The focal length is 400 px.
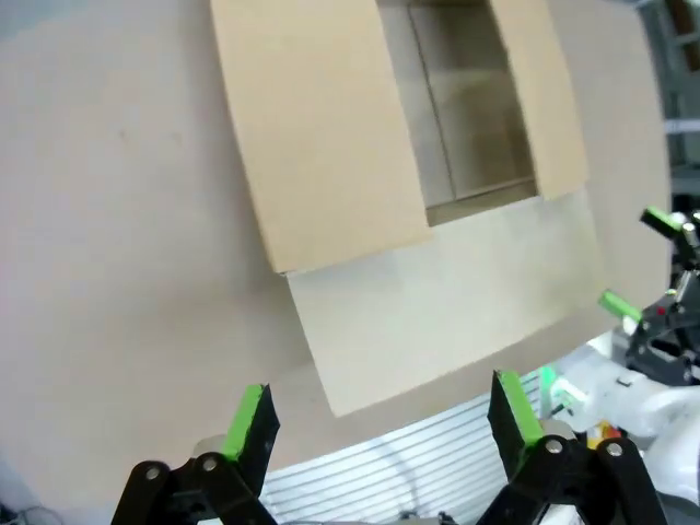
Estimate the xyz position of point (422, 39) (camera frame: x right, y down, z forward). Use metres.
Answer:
(0.087, -0.274, 0.416)

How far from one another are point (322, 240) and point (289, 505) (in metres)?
0.573

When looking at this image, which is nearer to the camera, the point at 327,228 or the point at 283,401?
the point at 327,228

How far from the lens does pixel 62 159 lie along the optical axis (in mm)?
325

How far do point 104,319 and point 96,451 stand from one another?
0.179m

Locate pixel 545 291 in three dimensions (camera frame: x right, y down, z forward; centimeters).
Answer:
(20.7, 2.4, 38.5)

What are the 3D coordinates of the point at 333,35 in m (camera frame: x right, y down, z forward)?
(-0.013, -0.178, 0.268)

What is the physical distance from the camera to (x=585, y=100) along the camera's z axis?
51.2 centimetres

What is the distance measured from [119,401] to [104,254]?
17.0cm

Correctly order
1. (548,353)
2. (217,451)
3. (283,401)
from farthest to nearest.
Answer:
(548,353) → (283,401) → (217,451)

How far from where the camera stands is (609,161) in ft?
1.795

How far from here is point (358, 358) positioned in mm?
333

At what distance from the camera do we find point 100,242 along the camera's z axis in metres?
0.353

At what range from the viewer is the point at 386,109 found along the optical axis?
0.280m

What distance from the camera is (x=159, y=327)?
0.387 metres

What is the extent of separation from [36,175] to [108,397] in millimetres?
259

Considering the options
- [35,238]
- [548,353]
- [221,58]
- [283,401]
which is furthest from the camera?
[548,353]

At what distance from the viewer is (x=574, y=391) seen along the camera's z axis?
0.694 m

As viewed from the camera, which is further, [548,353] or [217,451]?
[548,353]

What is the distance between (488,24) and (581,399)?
0.697m

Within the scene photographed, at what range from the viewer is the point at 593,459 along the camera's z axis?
8.6 centimetres

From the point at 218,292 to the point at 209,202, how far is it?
94 millimetres

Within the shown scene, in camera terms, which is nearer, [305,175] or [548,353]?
[305,175]
